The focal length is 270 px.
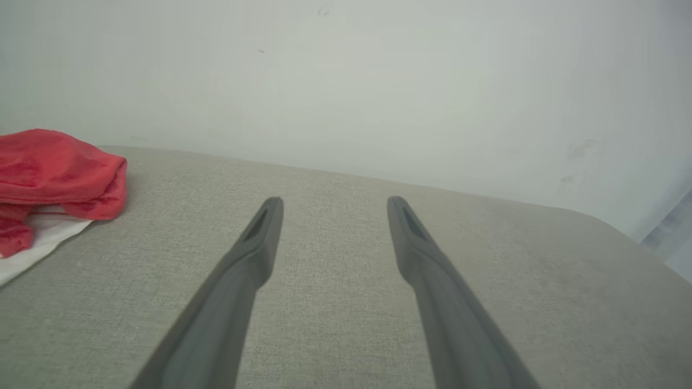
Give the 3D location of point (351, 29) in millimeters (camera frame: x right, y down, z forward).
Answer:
(15, -309, 515)

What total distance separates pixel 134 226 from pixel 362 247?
24.7cm

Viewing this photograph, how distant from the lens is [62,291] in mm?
201

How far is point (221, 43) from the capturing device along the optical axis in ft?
1.666

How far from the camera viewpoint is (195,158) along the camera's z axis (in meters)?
0.439

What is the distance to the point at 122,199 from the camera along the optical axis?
0.921 ft

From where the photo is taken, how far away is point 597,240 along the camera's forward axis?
0.473 m

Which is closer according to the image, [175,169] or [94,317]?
[94,317]

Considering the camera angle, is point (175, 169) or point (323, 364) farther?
point (175, 169)

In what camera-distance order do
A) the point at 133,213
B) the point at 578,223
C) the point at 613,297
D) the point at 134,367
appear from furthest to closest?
1. the point at 578,223
2. the point at 613,297
3. the point at 133,213
4. the point at 134,367

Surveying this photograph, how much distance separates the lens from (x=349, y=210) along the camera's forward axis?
374 millimetres

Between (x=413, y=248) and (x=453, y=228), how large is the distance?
340 millimetres

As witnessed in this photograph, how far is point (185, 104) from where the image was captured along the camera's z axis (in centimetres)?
55.6

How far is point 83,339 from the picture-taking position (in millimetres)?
177

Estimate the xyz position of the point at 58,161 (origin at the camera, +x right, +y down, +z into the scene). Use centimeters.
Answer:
(-27.8, -2.5, 24.4)

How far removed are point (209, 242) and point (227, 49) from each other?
41.6 cm

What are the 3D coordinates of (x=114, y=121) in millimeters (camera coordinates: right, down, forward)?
(-499, -144, 560)

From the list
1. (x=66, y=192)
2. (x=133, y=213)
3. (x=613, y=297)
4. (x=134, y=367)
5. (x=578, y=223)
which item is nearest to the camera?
(x=134, y=367)

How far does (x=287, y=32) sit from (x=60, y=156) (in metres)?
0.412

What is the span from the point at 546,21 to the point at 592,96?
244 mm

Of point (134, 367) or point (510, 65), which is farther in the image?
point (510, 65)

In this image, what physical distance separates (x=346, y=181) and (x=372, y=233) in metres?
0.141

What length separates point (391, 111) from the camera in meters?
0.599
